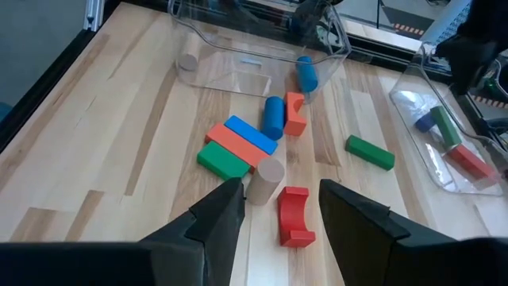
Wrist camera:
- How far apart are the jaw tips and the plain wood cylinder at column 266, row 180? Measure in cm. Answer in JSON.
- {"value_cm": 15.4}
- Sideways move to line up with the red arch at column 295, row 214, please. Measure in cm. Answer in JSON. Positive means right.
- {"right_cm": 3.3}
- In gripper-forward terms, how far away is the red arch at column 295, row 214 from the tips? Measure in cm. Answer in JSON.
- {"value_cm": 15.7}
